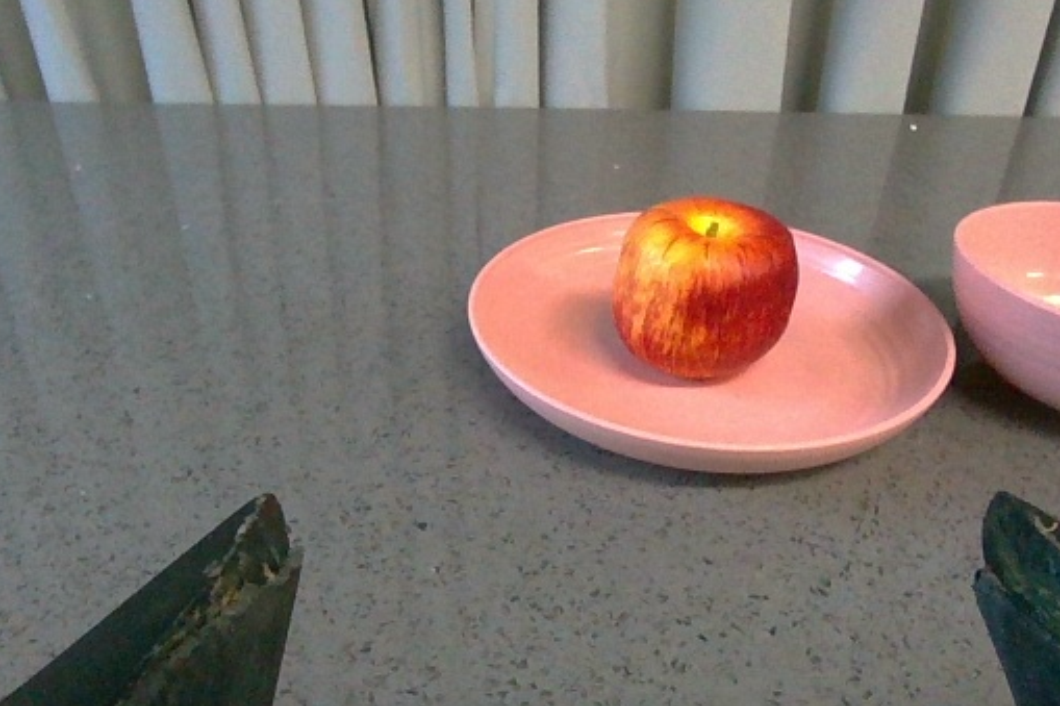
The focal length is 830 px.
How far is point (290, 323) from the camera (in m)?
0.380
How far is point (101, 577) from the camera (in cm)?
24.3
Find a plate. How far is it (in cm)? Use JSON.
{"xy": [842, 384], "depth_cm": 33.2}
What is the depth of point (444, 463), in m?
0.291
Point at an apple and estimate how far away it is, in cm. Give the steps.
Position in the image: (704, 284)
Edge pixels: (686, 380), (722, 200)
Size in pixels = sqrt((722 - 686)**2 + (380 - 200)**2) = 184 px
True size ~ 7.1 cm
Distance from the camera = focal length * true size / size in pixels = 830 * 7.1 / 184 = 32.0 cm
